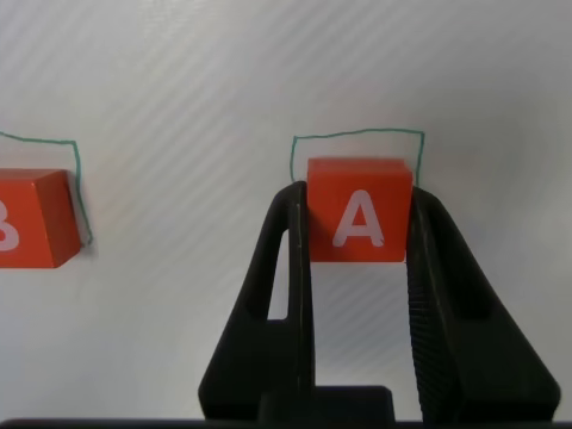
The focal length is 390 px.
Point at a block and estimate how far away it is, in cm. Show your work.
Pixel: (11, 221)
Edges: (13, 169), (13, 267)
Span in the image = 267 - 169 = 98 px
Physical span ≈ 3.1 cm
Distance = focal length * physical span / span in the image = 390 * 3.1 / 98 = 12.3 cm
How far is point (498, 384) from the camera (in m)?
0.07
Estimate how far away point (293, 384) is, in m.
0.07
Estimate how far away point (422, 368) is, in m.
0.09
